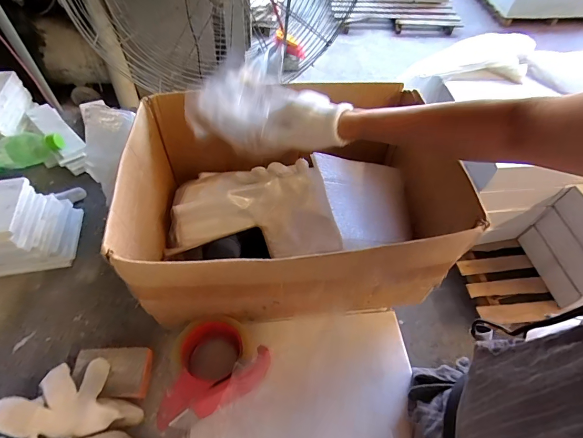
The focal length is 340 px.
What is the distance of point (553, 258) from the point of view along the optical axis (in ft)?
4.260

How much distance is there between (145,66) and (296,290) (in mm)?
1820

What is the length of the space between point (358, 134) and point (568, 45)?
7.456 ft

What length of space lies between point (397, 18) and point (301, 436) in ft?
7.714

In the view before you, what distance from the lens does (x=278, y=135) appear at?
49.3 cm

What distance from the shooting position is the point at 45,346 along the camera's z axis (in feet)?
1.620

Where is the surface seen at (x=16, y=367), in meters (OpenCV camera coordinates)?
(-0.386, 0.207, 0.476)

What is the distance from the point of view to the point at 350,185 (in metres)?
0.523

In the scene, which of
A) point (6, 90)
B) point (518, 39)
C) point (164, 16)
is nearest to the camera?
point (6, 90)

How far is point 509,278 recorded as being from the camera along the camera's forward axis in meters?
1.302

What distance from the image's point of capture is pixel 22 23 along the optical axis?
1.705 meters

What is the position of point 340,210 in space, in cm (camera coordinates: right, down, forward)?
(7.2, -1.2, 49.4)

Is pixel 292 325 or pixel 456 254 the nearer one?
pixel 456 254

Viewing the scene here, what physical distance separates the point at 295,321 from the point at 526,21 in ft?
7.889

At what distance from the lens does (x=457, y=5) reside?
2.052m

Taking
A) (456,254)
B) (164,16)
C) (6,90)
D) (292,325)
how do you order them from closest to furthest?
1. (456,254)
2. (292,325)
3. (6,90)
4. (164,16)

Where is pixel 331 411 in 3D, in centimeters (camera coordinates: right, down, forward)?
(5.3, 25.2, 44.6)

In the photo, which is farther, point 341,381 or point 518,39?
point 518,39

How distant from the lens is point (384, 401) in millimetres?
454

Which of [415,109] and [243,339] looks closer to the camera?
[415,109]

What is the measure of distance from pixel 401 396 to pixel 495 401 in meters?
0.255

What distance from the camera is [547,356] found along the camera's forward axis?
0.196 meters

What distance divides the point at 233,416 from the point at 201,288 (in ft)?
0.579
